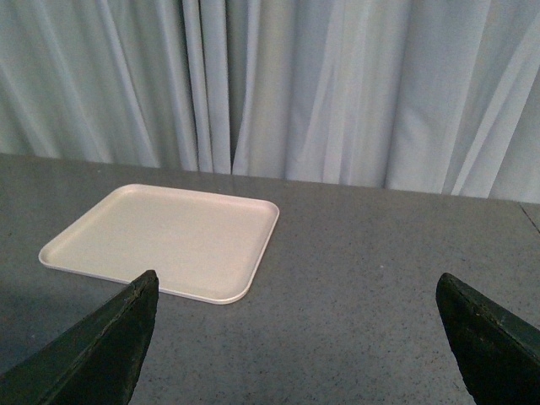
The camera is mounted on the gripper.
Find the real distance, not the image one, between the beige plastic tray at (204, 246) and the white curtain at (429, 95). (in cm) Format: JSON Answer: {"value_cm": 40.2}
